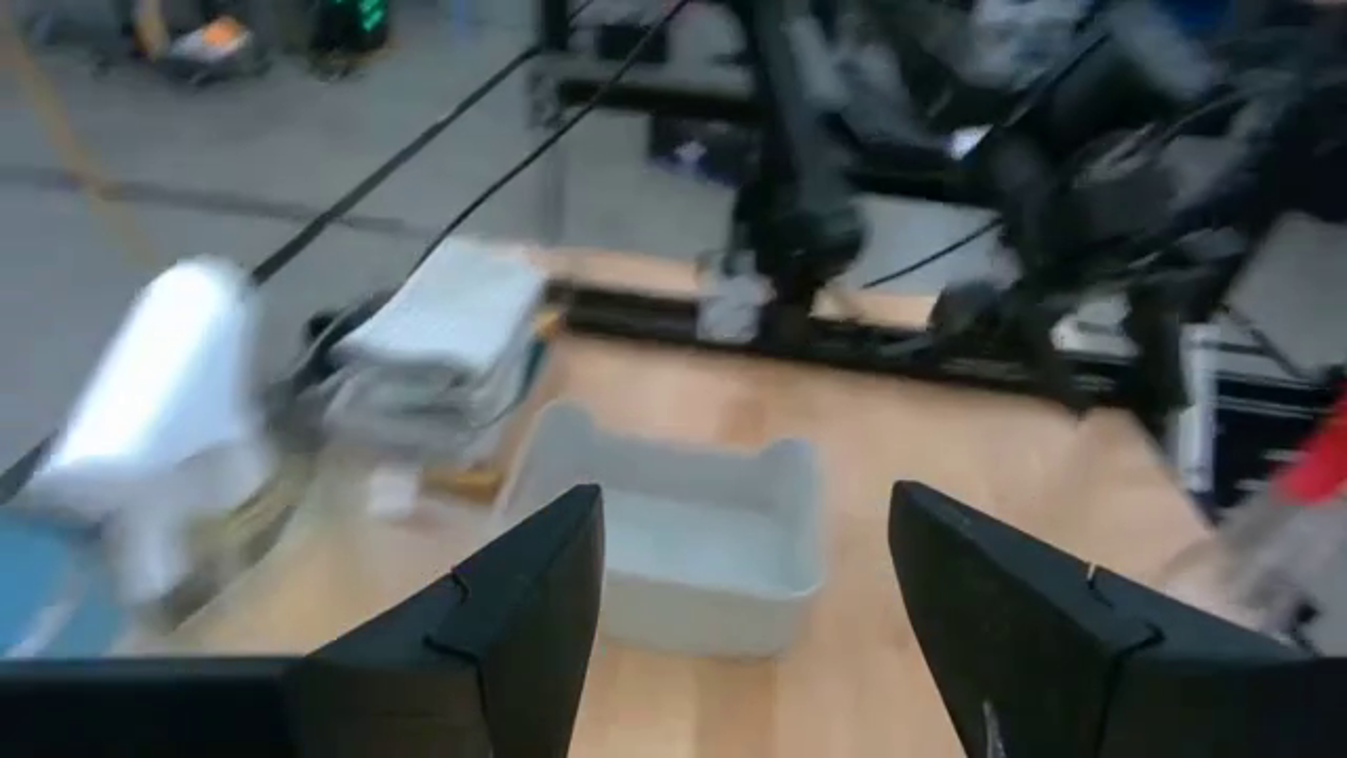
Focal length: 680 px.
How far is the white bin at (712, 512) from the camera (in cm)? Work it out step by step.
Real size ≈ 14.4 cm
Edge pixels: (644, 644), (675, 444)
Apparent size = √((675 - 644)² + (644 - 444)²) = 202 px
Distance = focal length · real size / apparent size = 680 · 14.4 / 202 = 48.5 cm
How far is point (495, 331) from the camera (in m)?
0.526
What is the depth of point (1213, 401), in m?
0.692
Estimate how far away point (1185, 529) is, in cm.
56.4
